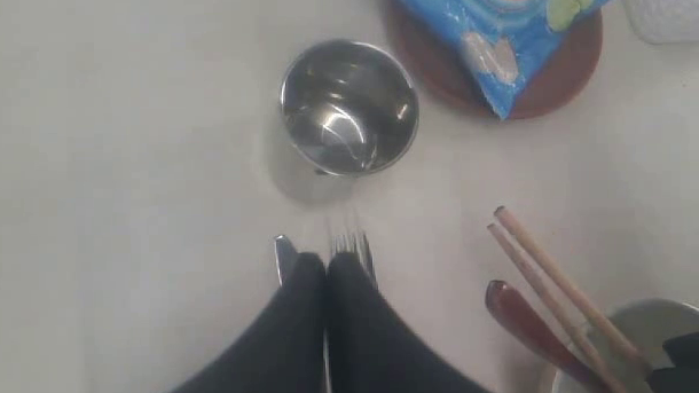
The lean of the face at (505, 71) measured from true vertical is 73 deg.
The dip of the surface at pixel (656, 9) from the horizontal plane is 77 deg.
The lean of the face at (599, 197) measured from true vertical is 90 deg.
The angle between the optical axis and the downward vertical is 19 deg.
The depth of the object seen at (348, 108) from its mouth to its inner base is 74 mm.
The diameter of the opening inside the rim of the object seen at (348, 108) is 60 mm.
